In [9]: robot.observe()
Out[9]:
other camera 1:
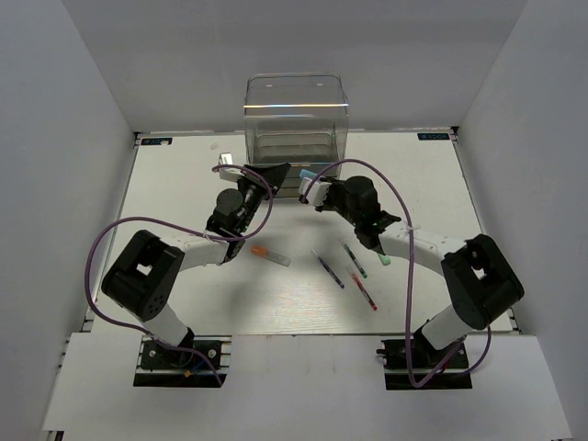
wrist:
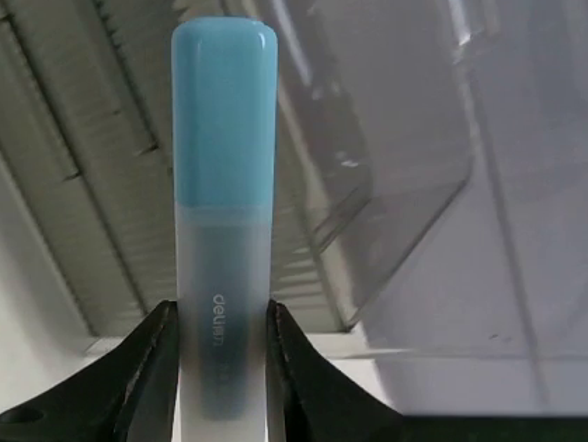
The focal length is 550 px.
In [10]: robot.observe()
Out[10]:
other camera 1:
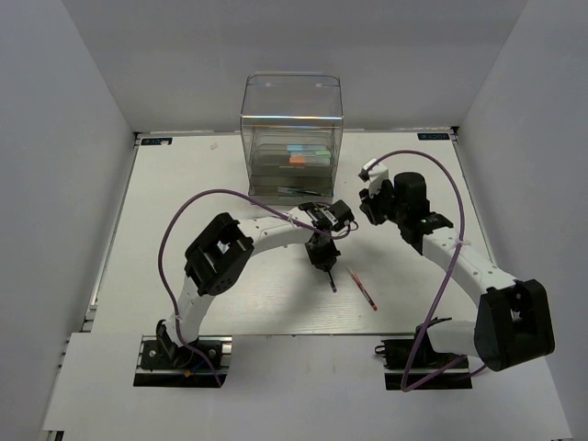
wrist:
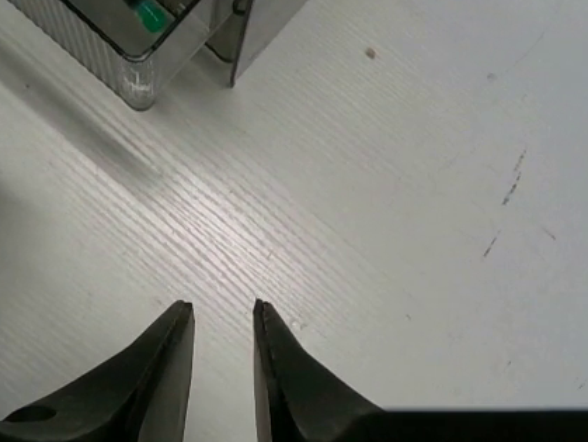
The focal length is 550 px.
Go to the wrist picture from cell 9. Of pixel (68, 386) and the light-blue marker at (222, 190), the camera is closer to pixel (68, 386).
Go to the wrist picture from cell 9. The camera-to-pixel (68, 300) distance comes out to 11.1 inches.
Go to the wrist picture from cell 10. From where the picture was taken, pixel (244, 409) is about 10.6 inches away.
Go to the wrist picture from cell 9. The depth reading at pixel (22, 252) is 10.4 inches.
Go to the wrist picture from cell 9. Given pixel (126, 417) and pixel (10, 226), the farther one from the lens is pixel (10, 226).
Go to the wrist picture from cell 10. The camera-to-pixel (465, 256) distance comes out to 12.3 inches.
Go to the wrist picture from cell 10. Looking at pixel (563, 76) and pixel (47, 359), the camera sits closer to pixel (47, 359).
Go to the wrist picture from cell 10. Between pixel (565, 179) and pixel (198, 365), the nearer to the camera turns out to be pixel (198, 365).
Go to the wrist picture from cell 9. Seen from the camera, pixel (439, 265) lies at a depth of 19.6 inches.
